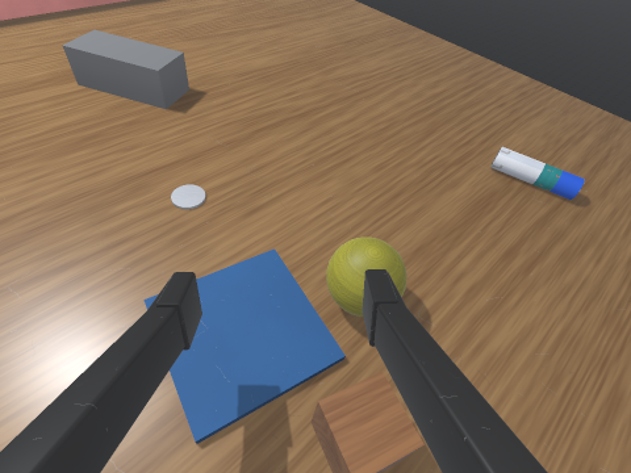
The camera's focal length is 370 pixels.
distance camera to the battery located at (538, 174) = 293 mm
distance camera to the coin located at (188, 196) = 252 mm
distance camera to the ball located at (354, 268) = 181 mm
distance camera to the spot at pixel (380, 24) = 508 mm
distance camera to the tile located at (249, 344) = 185 mm
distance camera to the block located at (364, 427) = 142 mm
